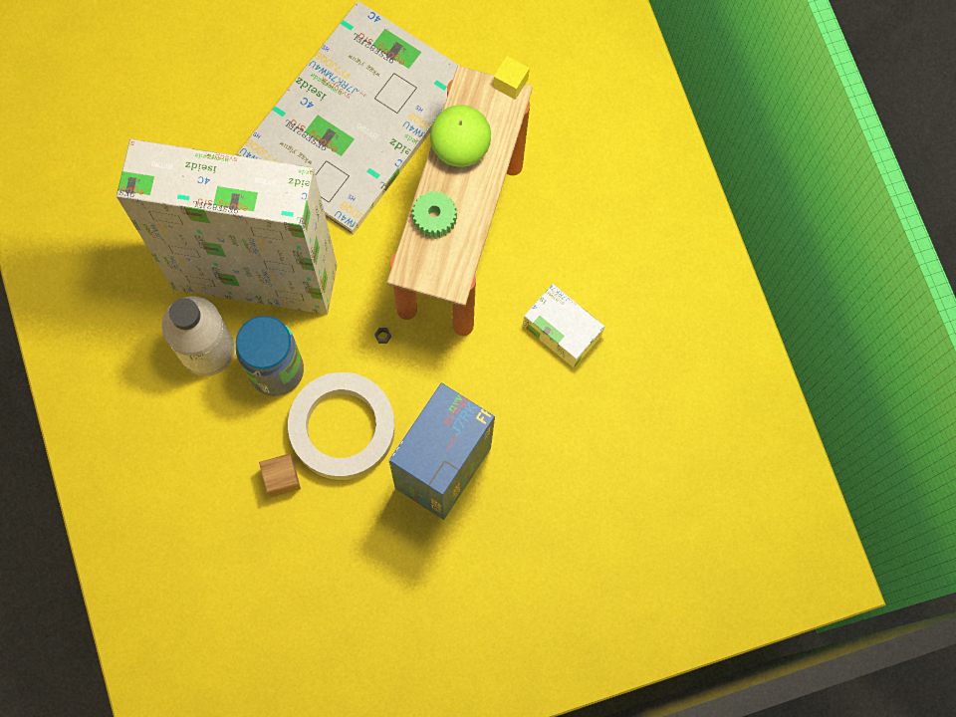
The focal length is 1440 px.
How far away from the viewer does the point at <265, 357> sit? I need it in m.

1.48 m

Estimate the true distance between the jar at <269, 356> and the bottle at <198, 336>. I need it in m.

0.08 m

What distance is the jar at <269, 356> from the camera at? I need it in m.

1.48 m

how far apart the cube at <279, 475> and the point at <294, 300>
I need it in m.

0.19 m

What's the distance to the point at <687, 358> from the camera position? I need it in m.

1.61 m

